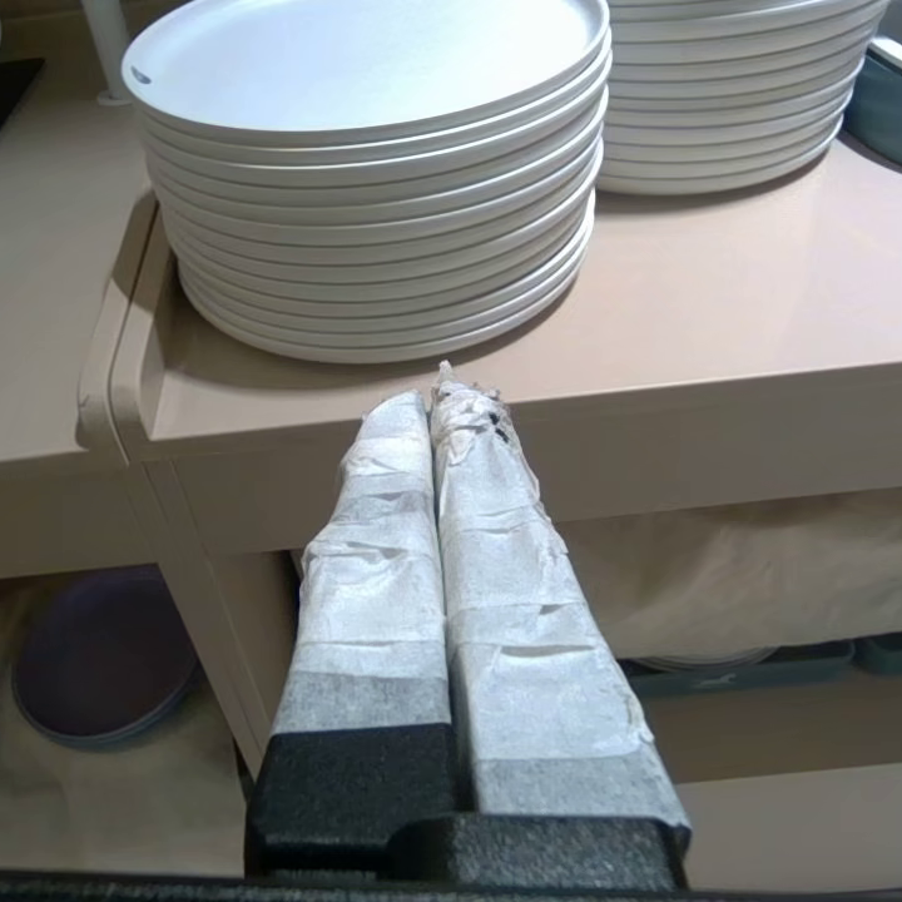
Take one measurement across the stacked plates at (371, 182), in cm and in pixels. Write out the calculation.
Actual span ~ 21.4 cm
Endpoints: (152, 182), (594, 182)
Apparent span = 594 - 152 = 442 px
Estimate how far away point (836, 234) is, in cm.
45.4
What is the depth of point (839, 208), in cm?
47.1
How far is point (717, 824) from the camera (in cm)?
79.1
